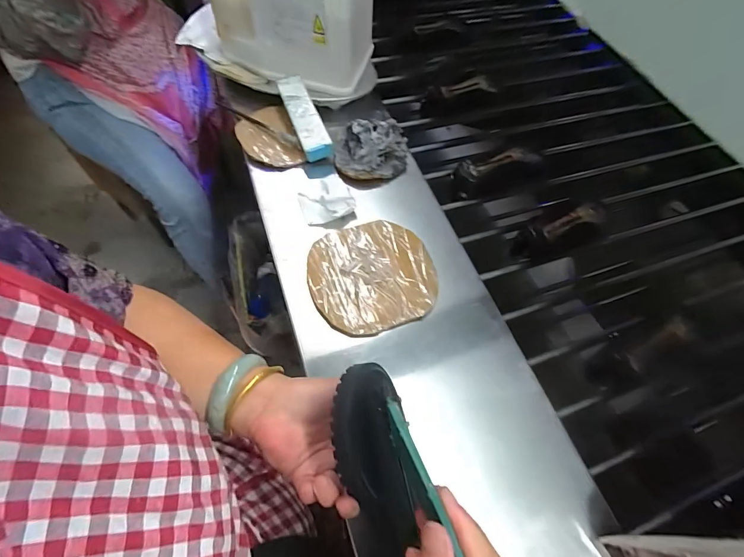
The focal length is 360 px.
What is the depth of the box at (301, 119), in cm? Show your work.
Edge pixels: (289, 77), (323, 159)
Actual span ≈ 13.1 cm
Apparent span = √((323 − 289)² + (159 − 77)²) = 89 px
Depth = focal length × actual span ÷ apparent span = 360 × 13.1 ÷ 89 = 53.0 cm
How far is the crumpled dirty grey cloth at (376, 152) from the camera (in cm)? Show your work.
Edge pixels: (333, 150), (409, 150)
Actual span ≈ 11.0 cm
Apparent span = 409 − 333 = 76 px
Depth = focal length × actual span ÷ apparent span = 360 × 11.0 ÷ 76 = 52.1 cm
